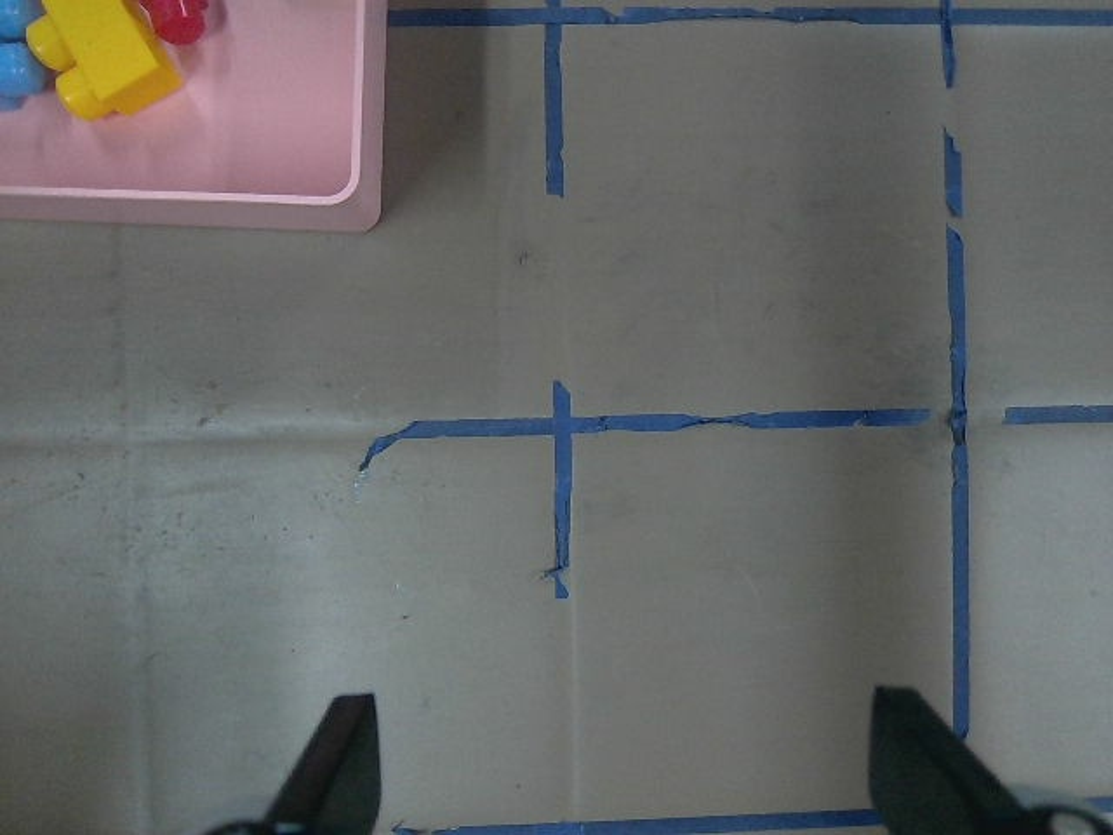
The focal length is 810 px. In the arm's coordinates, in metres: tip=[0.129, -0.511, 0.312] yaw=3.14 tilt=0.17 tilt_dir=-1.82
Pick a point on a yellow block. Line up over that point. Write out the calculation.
Yellow block: at (113, 65)
Spot straight below the gripper: (561, 546)
Gap right in the image ~ -0.233 m
Gap up in the image ~ 0.264 m
Image right, in the arm's axes = (cos(yaw), sin(yaw)) = (cos(3.14), sin(3.14)) = (-1.000, 0.002)
Image up, in the arm's axes = (-sin(yaw), cos(yaw)) = (-0.002, -1.000)
Move = gap right * image right + gap up * image up = -0.233 * (-1.000, 0.002) + 0.264 * (-0.002, -1.000) = (0.232, -0.264) m
Goal = tip + move = (0.129, -0.511) + (0.232, -0.264) = (0.361, -0.775) m
Length of the move = sqrt(0.232**2 + (-0.264)**2) = 0.351 m
Lined up to begin with (within 0.02 m)? 0.351 >= 0.02, so no
